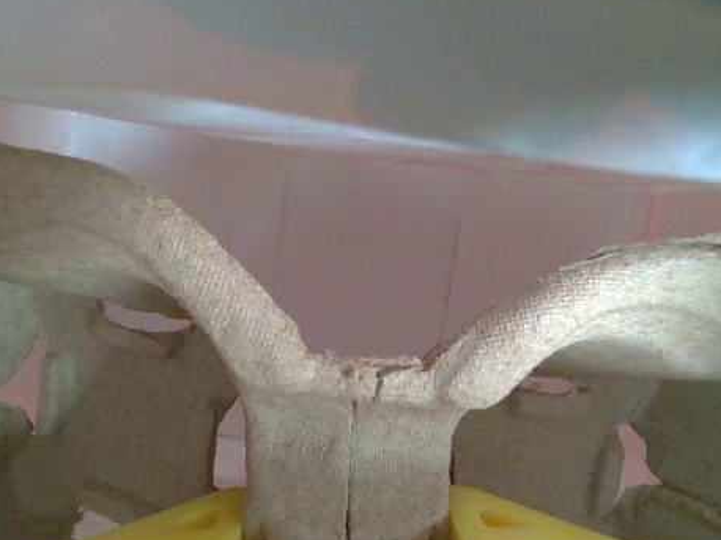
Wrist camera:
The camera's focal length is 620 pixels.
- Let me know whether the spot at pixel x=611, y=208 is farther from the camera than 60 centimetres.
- nope
